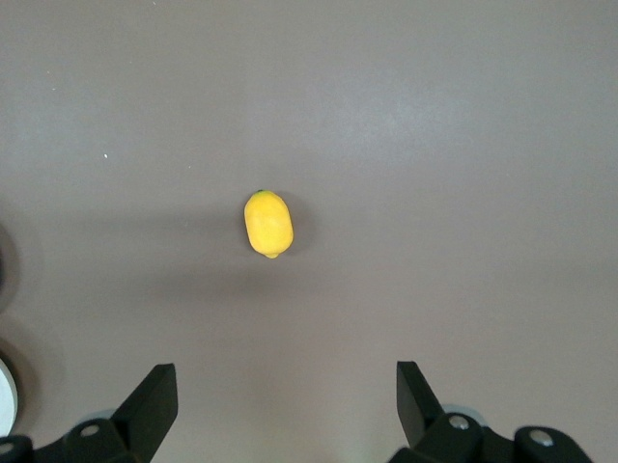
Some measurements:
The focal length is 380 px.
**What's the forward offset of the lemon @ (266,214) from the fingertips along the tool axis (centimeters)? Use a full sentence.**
Along where the gripper points, the separation between its tips and the lemon @ (266,214) is 32.0 centimeters.

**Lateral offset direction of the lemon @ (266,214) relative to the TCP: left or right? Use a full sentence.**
Relative to the end effector, the lemon @ (266,214) falls on the left.

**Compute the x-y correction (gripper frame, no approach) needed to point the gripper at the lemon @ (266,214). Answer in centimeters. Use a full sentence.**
To line the gripper up with the lemon @ (266,214) in its own frame, it should move 4.3 centimeters to the left and 4.7 centimeters up.

